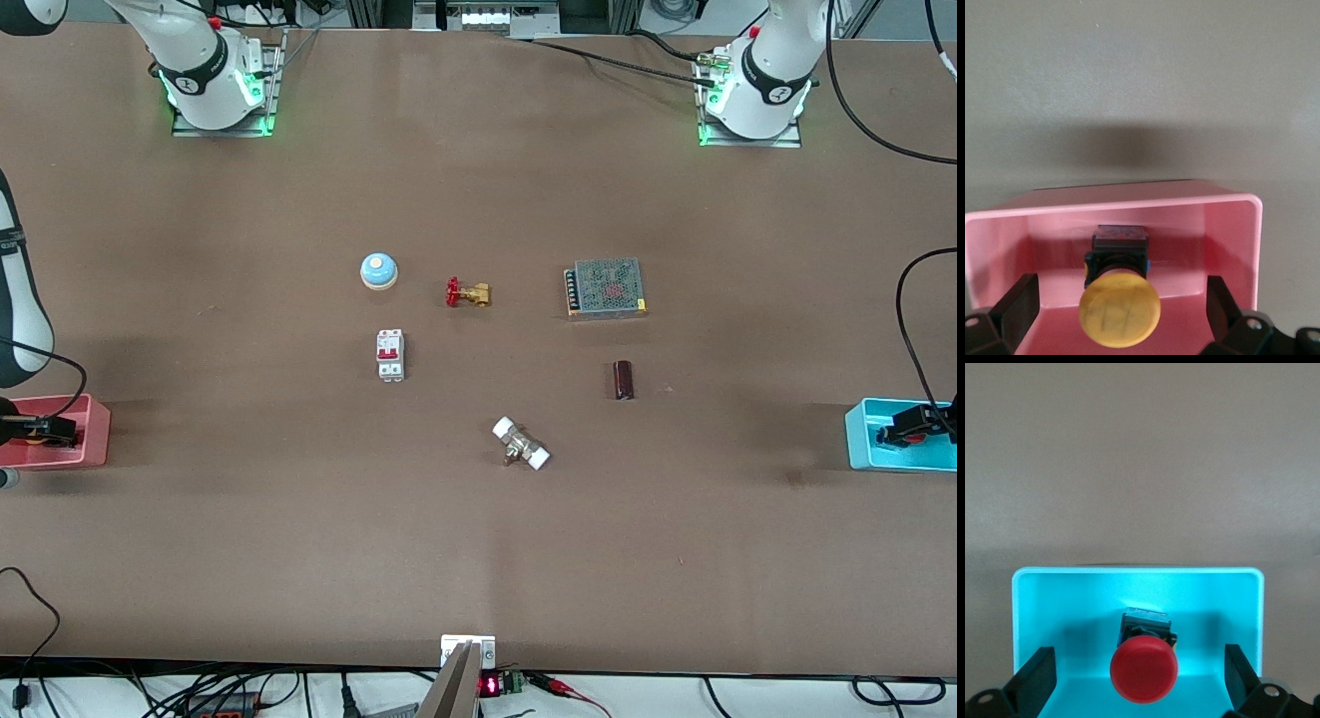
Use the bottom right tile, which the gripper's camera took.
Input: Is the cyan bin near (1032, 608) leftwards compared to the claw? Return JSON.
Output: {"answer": true}
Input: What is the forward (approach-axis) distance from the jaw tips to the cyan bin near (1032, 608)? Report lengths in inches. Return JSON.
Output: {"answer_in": 0.6}
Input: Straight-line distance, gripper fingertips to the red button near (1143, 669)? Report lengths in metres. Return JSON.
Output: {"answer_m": 0.010}
